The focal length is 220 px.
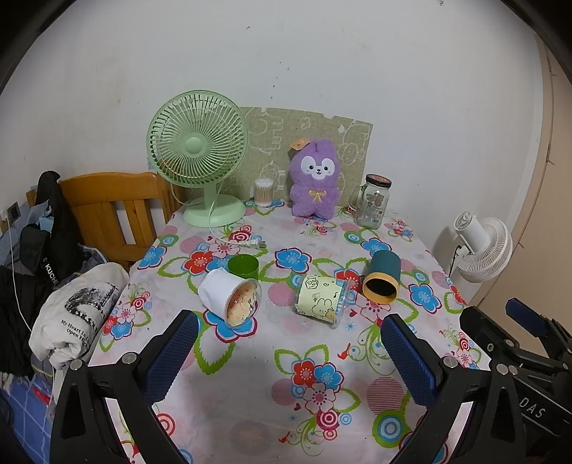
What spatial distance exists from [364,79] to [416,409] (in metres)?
0.755

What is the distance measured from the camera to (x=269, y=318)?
32.5cm

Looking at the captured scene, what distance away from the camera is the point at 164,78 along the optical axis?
16.31 inches

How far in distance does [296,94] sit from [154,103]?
1.379 ft

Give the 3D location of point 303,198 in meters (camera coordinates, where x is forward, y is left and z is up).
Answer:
(0.571, -0.041, 0.132)

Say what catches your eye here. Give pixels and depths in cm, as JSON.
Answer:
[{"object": "tabletop", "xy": [250, 375], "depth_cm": 24.6}]

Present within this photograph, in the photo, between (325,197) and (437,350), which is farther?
(325,197)

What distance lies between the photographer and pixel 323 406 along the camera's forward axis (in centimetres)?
21.7

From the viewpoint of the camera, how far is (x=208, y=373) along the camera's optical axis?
0.239 meters

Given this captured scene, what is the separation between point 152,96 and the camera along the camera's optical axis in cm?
44.0

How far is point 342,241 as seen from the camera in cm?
51.9

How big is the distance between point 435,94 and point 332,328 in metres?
0.776

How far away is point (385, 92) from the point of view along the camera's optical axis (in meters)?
0.483

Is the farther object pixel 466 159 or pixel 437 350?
pixel 466 159

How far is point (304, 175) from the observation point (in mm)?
555

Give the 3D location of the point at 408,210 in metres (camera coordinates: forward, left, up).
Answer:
(0.726, -0.451, 0.144)

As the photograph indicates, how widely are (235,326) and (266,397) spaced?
111 millimetres

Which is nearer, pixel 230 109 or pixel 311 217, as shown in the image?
pixel 230 109
